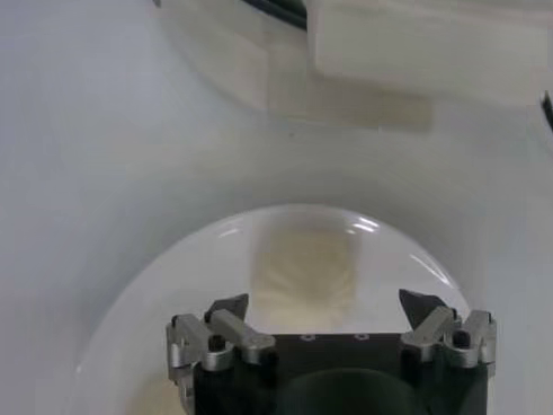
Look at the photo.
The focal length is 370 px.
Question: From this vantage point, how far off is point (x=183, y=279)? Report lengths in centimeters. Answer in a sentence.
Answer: Point (x=183, y=279) lies at roughly 26.7 cm from the camera.

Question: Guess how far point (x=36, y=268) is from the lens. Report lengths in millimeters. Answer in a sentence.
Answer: Along the camera's viewing axis, point (x=36, y=268) is 275 mm out.

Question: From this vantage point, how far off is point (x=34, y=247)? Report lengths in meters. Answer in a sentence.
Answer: From the lens, point (x=34, y=247) is about 0.275 m away.

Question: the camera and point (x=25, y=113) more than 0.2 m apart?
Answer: Yes

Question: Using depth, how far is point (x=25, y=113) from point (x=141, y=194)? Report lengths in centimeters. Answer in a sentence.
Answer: distance from point (x=25, y=113) to point (x=141, y=194) is roughly 9.8 cm

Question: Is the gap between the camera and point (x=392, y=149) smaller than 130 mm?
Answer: No

